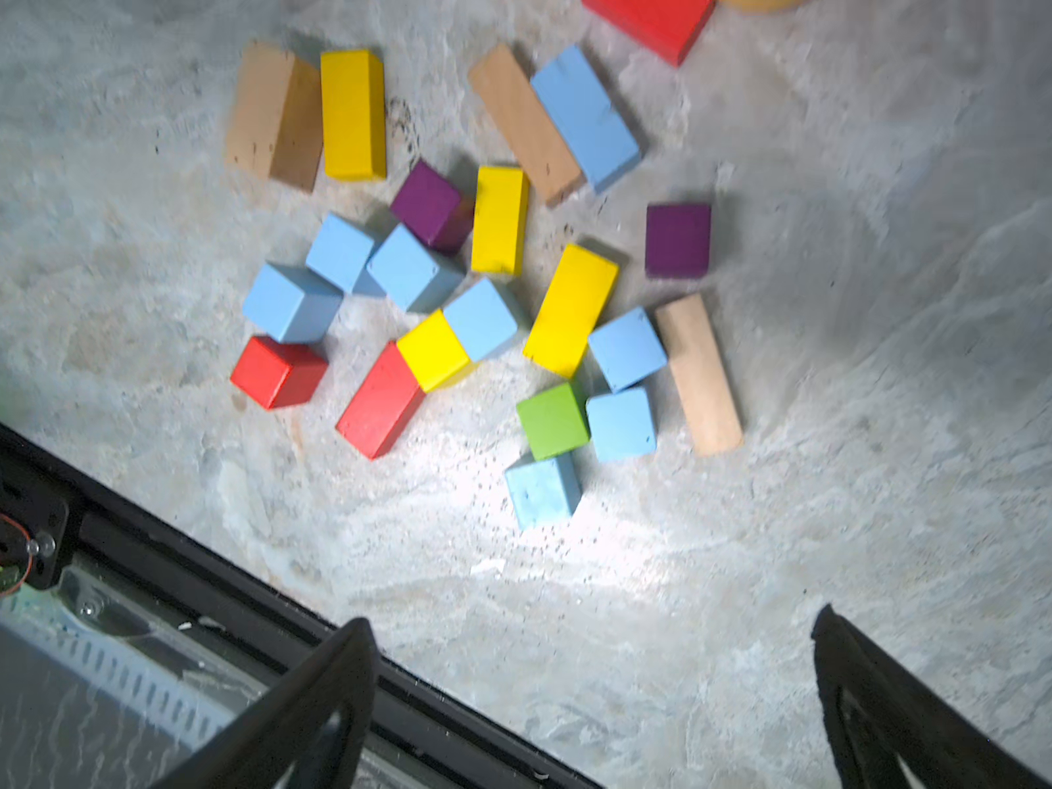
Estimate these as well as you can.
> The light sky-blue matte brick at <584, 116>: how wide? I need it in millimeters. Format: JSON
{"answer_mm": 28}
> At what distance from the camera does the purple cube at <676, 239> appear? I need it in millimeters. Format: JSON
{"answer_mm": 206}
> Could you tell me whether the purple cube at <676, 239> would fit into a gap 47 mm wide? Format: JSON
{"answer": true}
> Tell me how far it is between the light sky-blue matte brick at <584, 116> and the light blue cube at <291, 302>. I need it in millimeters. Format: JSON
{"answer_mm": 178}
